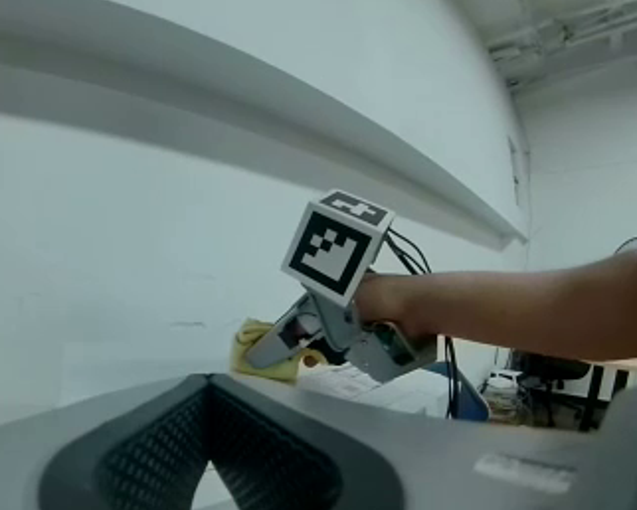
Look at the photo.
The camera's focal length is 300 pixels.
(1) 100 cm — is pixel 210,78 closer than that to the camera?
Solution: yes
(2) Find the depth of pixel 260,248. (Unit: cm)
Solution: 68.4 cm
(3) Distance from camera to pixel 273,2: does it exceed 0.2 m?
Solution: yes
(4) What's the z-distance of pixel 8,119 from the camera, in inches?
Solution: 11.2 in
